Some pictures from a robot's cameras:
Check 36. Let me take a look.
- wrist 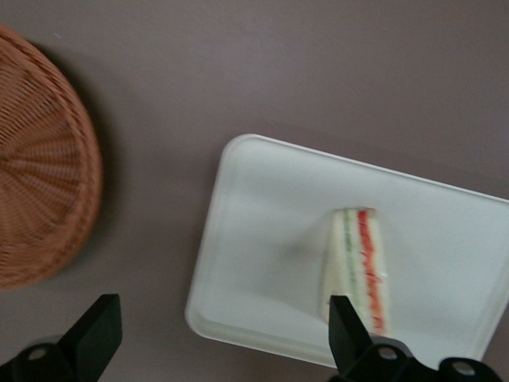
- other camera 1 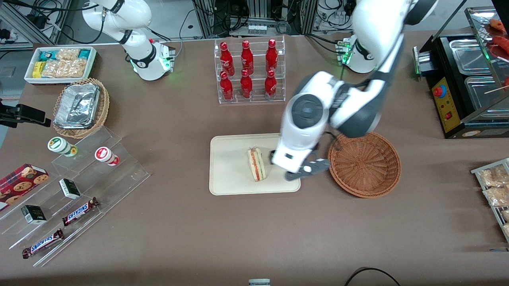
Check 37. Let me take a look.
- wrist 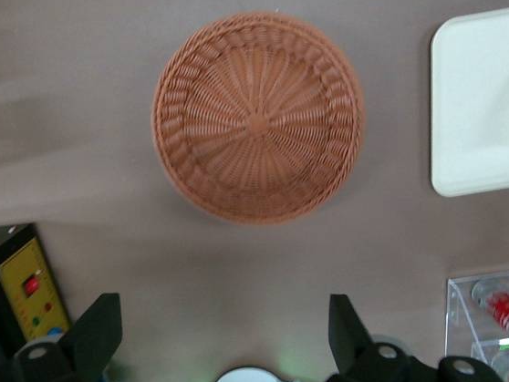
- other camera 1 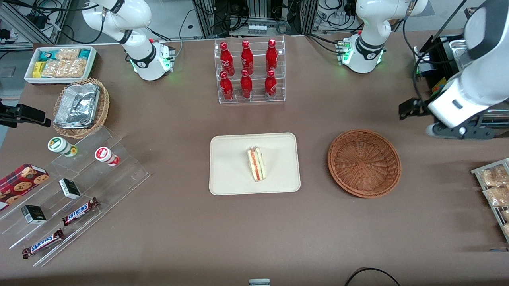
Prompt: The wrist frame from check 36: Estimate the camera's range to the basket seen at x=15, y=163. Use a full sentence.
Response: Measured from the camera, the basket seen at x=15, y=163 is 0.403 m away.

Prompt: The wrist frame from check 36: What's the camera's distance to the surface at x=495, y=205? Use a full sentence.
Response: Measured from the camera, the surface at x=495, y=205 is 0.410 m away.

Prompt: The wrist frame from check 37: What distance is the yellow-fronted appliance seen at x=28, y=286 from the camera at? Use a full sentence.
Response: The depth of the yellow-fronted appliance seen at x=28, y=286 is 0.557 m.

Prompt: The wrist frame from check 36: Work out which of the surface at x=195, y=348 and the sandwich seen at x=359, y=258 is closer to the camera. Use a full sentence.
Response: Comparing how far the surface at x=195, y=348 and the sandwich seen at x=359, y=258 are from the camera, the nearer is the sandwich seen at x=359, y=258.

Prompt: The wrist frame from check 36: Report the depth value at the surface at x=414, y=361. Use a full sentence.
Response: The surface at x=414, y=361 lies at roughly 0.105 m from the camera.

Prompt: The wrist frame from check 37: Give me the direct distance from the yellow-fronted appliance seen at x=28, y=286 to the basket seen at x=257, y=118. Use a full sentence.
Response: The estimated distance from the basket seen at x=257, y=118 to the yellow-fronted appliance seen at x=28, y=286 is 0.447 m.

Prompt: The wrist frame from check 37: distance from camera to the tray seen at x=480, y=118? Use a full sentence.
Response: The picture puts the tray seen at x=480, y=118 at a depth of 0.538 m.

